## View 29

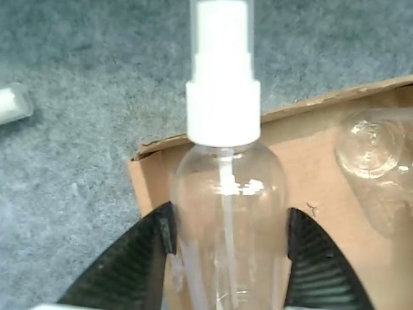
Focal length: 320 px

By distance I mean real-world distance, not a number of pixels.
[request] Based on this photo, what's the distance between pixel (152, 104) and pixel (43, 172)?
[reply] 7.0 centimetres
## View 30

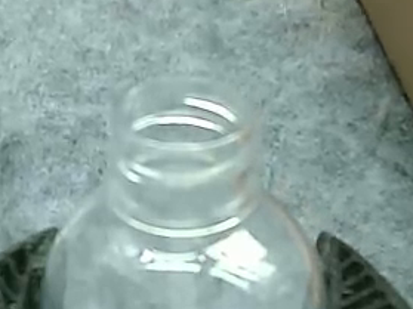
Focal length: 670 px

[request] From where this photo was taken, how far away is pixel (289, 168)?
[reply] 19.2 centimetres
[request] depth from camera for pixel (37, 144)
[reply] 19.0 centimetres
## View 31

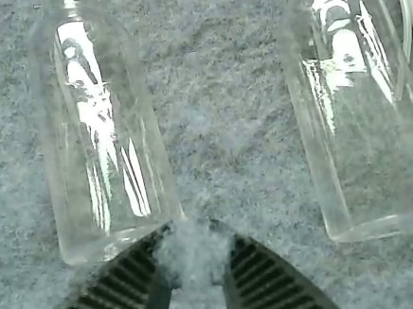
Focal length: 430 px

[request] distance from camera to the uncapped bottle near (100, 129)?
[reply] 14.9 centimetres
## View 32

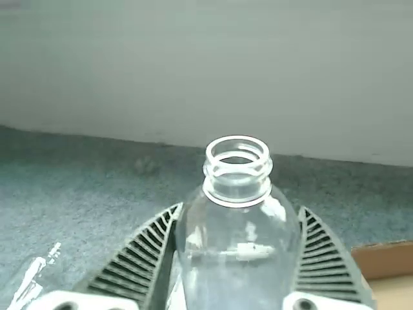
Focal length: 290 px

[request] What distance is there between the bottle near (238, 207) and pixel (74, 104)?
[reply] 53.7 centimetres
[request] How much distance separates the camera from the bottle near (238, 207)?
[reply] 10.3 centimetres
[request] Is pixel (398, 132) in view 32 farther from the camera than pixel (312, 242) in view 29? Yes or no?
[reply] yes
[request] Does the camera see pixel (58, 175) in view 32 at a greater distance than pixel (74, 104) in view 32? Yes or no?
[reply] no
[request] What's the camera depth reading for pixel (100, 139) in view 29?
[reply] 17.9 centimetres
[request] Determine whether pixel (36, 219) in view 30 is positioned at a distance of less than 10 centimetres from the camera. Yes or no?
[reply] no
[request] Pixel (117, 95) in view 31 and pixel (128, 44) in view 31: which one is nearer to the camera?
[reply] pixel (117, 95) in view 31
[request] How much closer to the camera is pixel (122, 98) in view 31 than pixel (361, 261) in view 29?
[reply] 2.6 centimetres
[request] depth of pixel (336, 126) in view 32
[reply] 43.4 centimetres
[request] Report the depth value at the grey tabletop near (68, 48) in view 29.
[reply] 17.4 centimetres
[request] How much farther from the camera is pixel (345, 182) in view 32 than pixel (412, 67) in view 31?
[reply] 22.3 centimetres
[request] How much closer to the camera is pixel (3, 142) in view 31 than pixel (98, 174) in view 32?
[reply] 28.0 centimetres
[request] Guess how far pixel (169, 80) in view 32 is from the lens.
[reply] 47.1 centimetres
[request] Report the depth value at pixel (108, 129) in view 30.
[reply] 19.3 centimetres
